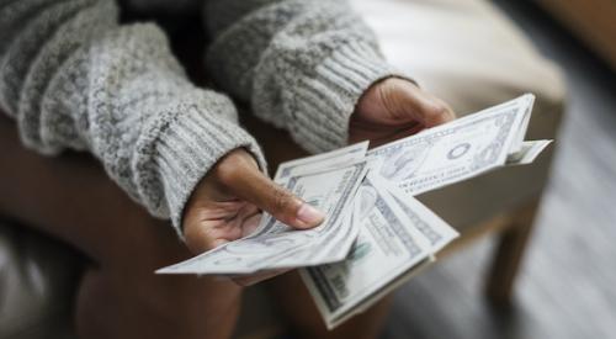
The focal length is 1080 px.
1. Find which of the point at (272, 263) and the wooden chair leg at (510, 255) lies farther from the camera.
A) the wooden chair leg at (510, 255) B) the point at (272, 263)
A
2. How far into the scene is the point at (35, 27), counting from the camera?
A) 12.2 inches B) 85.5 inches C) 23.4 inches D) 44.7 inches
D
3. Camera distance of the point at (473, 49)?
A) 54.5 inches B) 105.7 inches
A
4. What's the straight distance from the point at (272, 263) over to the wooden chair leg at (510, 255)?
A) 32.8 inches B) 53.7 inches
A
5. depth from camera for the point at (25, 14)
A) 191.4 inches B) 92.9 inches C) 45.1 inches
C
